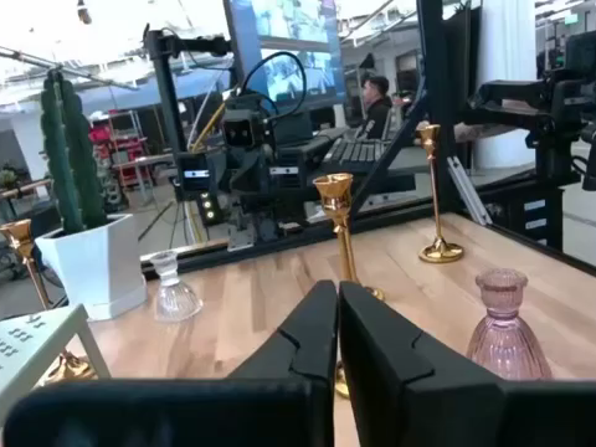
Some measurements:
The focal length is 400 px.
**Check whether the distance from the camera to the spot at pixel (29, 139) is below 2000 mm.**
No

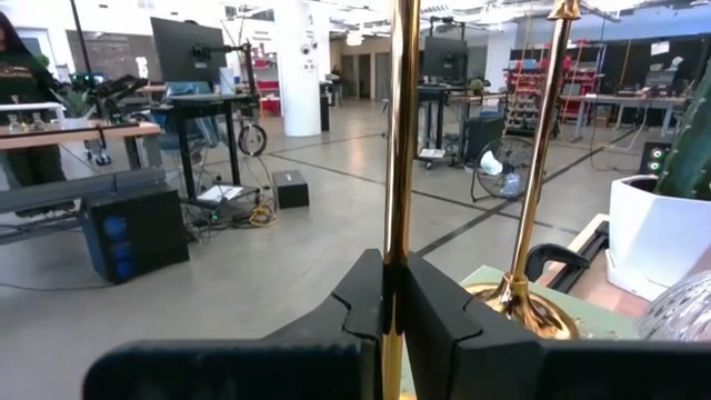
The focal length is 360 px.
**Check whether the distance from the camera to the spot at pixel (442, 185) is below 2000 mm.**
No

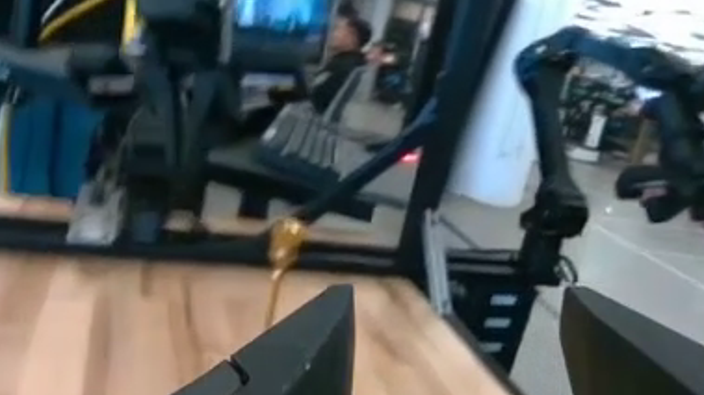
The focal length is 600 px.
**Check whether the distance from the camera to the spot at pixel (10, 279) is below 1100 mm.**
Yes

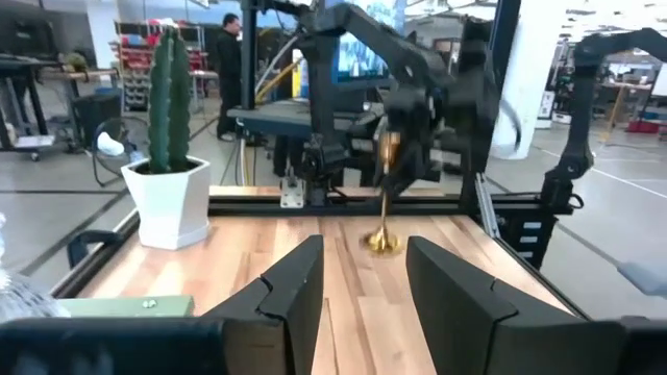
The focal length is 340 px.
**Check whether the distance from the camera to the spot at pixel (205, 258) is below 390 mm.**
No

